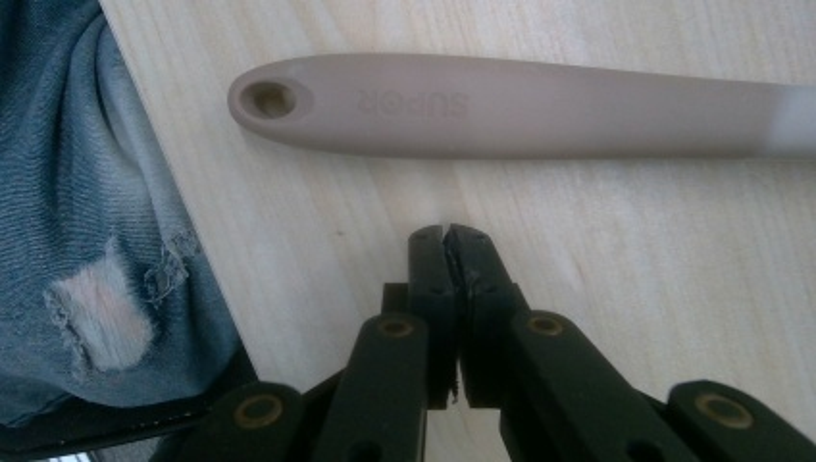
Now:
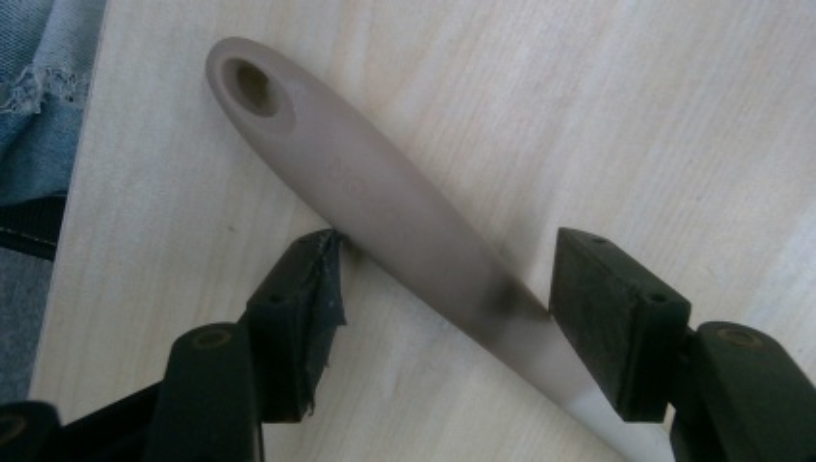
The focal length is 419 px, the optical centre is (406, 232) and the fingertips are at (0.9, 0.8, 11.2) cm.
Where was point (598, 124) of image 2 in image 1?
out of view
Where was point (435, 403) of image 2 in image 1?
[631, 262]
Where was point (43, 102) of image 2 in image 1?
[186, 266]
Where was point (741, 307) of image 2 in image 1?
out of view
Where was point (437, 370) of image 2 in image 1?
[606, 228]
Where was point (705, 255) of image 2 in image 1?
out of view
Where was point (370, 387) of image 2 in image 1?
[556, 288]
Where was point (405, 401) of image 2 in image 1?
[600, 280]
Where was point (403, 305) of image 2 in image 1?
[523, 191]
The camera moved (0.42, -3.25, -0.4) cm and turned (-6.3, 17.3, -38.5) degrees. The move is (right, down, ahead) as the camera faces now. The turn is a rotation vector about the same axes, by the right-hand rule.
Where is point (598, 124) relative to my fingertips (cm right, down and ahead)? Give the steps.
In image 1: out of view, so can't triangulate
Depth ≈ 10.6 cm
Right of the camera = (x - centre x) × depth / focal length = (598 - 406) × 10.6 / 419 = 4.9 cm
Down from the camera = (y - centre y) × depth / focal length = (124 - 232) × 10.6 / 419 = -2.7 cm
Offset = (right, down, depth) - fingertips = (4.9, -2.7, 10.6) - (0.9, 0.8, 11.2) = (4.0, -3.5, -0.6) cm
Is that point where the fingertips would close? no
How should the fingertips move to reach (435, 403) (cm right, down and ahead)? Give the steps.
In image 1: (631, 262)
Lens distortion: small
Corrected for the turn = (631, 262) rotated by (6.3, -17.3, 38.5) degrees = (449, 299)
Shift in y = 299 - 403 = -104 px
Pixels from centre = 299 - 232 = 67 px
Depth = (focal length × move down - pixels from centre × move ahead) / shift = (419 × (-3.25) - 67 × (-0.4)) / (-104) = (-1361.75 - (-26.8)) / (-104) = -1334.95 / (-104) = 12.8 cm
Right of the camera = (x - centre x) × depth / focal length = (435 - 406) × 12.8 / 419 = 0.9 cm
Down from the camera = (y - centre y) × depth / focal length = (403 - 232) × 12.8 / 419 = 5.2 cm
Offset = (right, down, depth) - fingertips = (0.9, 5.2, 12.8) - (0.9, 0.8, 11.2) = (0.0, 4.4, 1.6) cm
Is that point where the fingertips would close? no
